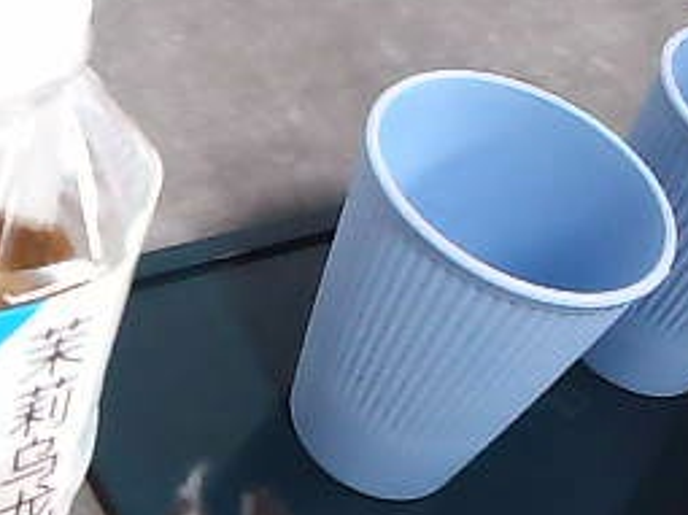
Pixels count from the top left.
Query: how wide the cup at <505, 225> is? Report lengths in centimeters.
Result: approximately 7 cm
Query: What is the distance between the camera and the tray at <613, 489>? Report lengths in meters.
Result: approximately 0.39 m
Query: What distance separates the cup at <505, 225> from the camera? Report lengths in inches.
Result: approximately 14 in
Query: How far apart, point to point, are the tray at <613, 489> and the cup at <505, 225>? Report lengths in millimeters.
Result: approximately 101 mm
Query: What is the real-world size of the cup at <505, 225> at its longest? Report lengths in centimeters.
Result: approximately 12 cm
